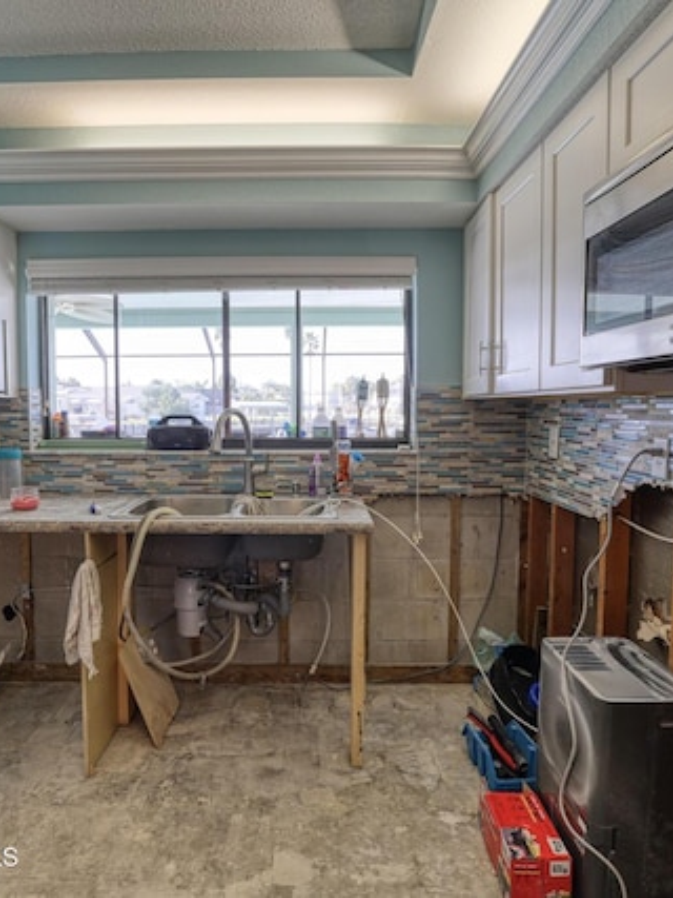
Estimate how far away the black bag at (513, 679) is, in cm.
225.0
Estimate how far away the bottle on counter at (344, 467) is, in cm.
254.9
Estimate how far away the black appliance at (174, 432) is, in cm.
266.0
